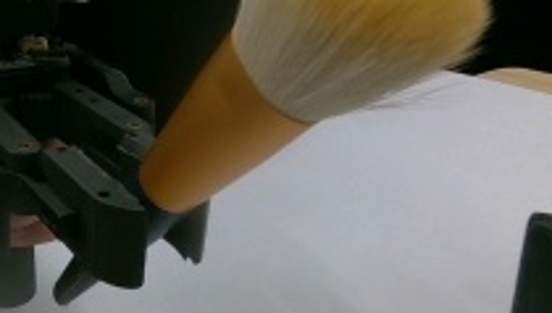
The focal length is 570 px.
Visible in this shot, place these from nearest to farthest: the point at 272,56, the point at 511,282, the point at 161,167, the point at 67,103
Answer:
the point at 272,56 < the point at 161,167 < the point at 67,103 < the point at 511,282

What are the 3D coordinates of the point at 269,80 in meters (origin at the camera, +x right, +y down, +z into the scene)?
(-0.001, -0.012, 0.090)

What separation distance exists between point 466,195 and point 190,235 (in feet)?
0.92

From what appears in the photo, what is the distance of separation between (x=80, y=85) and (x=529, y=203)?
0.28 meters

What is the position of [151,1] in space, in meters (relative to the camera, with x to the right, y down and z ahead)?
(-0.229, -0.282, 1.038)

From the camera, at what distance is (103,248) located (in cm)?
12.8

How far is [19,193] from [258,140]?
0.08 metres

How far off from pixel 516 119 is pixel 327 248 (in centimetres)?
22.7

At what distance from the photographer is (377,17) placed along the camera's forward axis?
0.07m

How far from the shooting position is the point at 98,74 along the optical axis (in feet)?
0.69

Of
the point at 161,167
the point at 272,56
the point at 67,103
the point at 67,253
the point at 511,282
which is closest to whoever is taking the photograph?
the point at 272,56

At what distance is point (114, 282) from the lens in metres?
0.13

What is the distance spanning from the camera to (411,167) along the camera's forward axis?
0.43 meters

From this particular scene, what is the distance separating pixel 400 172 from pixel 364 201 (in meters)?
0.05

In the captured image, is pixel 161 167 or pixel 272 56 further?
pixel 161 167

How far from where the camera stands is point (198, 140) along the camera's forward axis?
4.28 inches

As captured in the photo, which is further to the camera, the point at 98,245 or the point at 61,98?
the point at 61,98

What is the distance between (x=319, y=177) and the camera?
43.7 centimetres

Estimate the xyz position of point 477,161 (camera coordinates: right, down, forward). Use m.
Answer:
(0.140, 0.005, 0.427)

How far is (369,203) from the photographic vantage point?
1.283ft

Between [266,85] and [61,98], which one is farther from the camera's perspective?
[61,98]

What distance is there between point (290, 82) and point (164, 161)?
4.3cm

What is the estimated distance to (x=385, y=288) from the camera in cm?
30.6
